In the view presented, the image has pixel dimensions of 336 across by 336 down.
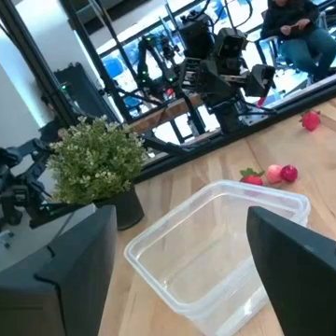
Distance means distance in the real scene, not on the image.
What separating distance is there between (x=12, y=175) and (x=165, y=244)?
1.913 feet

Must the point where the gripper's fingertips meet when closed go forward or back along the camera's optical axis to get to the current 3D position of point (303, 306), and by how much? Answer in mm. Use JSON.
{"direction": "back", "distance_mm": 34}

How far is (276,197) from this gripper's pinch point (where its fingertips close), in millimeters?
242

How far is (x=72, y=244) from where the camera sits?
2.92 inches

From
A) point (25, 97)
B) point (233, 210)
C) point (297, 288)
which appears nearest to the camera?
point (297, 288)

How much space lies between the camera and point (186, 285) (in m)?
0.368

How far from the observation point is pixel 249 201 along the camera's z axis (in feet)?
1.265

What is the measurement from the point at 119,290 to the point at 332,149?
1.302 ft

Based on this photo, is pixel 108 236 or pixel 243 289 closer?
pixel 108 236

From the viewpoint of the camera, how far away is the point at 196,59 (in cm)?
59.1

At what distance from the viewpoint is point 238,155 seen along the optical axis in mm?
660

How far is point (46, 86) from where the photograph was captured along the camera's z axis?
743 millimetres

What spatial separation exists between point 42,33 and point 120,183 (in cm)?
402.3

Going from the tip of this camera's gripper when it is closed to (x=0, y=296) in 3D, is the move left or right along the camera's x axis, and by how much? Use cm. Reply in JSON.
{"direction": "left", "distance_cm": 3.0}

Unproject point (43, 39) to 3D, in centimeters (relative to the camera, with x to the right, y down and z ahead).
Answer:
(-159.9, -164.7, 384.1)

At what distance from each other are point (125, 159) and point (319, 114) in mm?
429

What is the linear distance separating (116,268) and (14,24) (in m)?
0.614

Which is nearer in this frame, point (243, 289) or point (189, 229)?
point (243, 289)

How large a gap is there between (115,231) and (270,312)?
24.8 centimetres

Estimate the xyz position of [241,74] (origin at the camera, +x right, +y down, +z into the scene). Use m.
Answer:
(0.142, -0.181, 0.594)

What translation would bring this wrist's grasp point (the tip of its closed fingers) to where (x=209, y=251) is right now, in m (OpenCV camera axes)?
(0.047, 0.093, 0.298)

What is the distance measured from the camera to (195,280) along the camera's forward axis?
369mm

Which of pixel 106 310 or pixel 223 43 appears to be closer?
pixel 106 310

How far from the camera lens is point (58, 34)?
3.805 metres

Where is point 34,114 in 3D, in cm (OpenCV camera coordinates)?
(-171.6, -68.8, 384.8)

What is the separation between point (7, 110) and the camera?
12.572 ft

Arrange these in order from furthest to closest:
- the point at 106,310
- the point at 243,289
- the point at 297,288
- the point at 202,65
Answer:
the point at 202,65 > the point at 106,310 > the point at 243,289 > the point at 297,288
